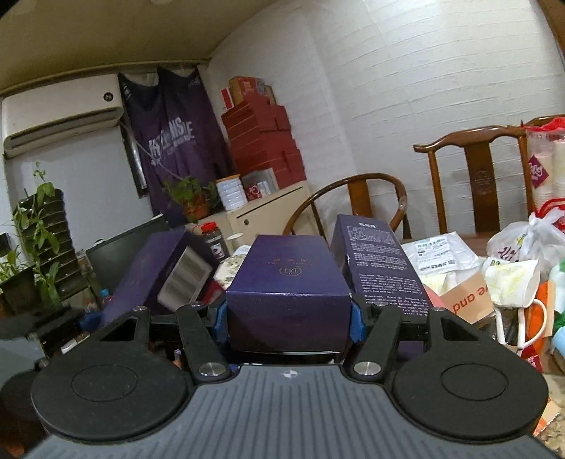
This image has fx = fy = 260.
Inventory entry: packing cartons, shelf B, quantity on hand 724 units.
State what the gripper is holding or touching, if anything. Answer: A dark purple box
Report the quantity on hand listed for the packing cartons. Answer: The quantity on hand is 724 units.
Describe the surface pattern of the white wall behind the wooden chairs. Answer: Painted brick pattern
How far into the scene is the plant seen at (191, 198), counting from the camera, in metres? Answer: 1.29
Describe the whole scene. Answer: A gripper with black fingers is at a dark box in front of a cluttered table in a room. Wooden chairs stand behind the table, with a white wall, stacked red boxes and a dark curtain further back. Green plants and a wall-mounted air conditioner are on the left.
